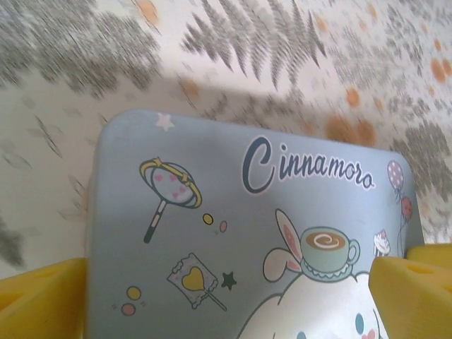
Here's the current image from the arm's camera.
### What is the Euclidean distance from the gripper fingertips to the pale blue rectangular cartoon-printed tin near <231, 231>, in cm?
About 1.3 cm.

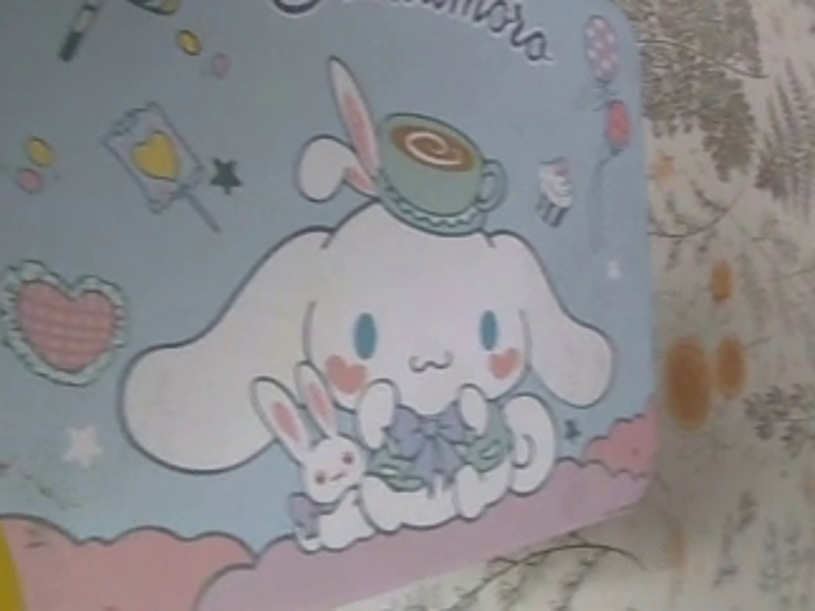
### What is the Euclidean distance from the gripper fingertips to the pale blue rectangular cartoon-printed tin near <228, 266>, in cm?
About 8.0 cm.

